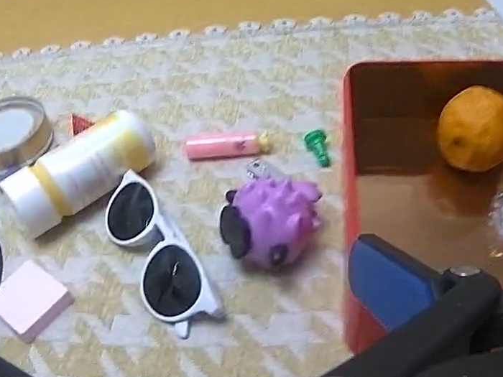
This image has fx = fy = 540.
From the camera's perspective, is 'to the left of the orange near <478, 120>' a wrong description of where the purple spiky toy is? No
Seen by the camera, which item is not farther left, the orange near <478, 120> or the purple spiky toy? The orange
